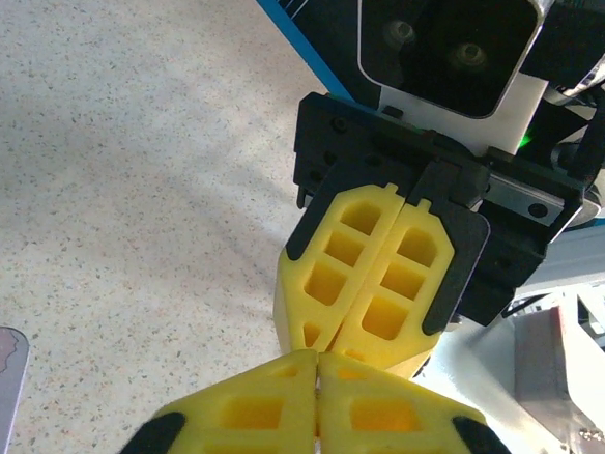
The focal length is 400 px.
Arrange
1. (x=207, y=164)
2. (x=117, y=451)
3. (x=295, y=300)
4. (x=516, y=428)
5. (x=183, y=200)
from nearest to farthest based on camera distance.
1. (x=295, y=300)
2. (x=117, y=451)
3. (x=183, y=200)
4. (x=207, y=164)
5. (x=516, y=428)

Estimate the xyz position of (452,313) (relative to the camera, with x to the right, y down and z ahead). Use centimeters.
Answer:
(4.1, 2.4, 10.9)

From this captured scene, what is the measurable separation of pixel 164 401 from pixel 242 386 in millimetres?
310

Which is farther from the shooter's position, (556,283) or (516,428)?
(516,428)

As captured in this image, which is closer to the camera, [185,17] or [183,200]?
[183,200]

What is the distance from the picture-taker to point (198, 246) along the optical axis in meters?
0.415

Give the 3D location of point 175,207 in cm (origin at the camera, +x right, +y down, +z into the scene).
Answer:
(-13.0, -2.0, 41.5)

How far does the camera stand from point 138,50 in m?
0.460

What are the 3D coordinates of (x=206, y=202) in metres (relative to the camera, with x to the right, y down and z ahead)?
(-0.104, -0.027, 0.442)

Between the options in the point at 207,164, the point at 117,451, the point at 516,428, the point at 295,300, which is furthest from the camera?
the point at 516,428

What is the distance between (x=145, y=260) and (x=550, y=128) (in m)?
0.333

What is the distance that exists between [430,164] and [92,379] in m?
0.309

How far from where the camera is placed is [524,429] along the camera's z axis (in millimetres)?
663

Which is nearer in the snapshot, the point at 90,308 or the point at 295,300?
the point at 295,300

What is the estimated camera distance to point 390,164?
13.4 centimetres

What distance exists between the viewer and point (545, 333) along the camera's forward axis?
713 mm

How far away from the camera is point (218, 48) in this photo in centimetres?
54.6

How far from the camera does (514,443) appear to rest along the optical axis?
2.068ft

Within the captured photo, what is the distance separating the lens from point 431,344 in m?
0.106

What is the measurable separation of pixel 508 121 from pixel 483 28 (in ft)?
0.148

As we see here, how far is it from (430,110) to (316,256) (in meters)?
0.071

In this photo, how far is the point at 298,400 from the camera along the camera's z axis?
0.223 feet

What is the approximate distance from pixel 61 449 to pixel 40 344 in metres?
0.075
